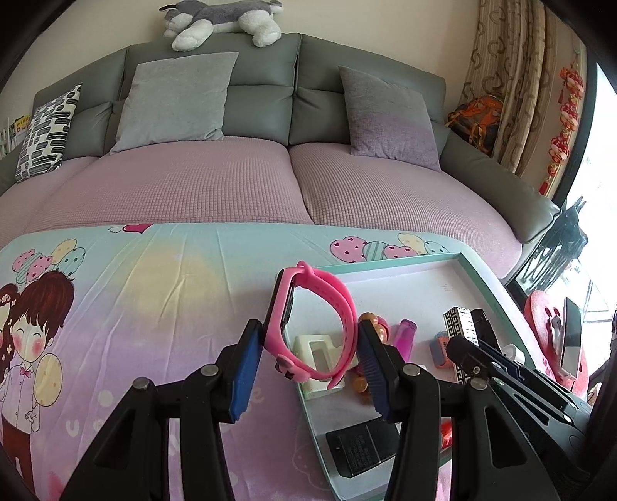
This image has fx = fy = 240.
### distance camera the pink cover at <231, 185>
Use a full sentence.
The distance from the camera to the pink cover at <231, 185> is 43.3 cm.

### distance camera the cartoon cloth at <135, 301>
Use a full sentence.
The distance from the camera to the cartoon cloth at <135, 301> is 21.2 cm.

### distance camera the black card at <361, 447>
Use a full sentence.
The distance from the camera to the black card at <361, 447> is 13.2 cm.

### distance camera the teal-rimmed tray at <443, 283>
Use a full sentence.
The distance from the camera to the teal-rimmed tray at <443, 283> is 30.7 cm.

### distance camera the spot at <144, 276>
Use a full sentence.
The distance from the camera to the spot at <144, 276> is 23.8 cm.

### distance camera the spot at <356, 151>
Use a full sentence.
The distance from the camera to the spot at <356, 151> is 69.5 cm.

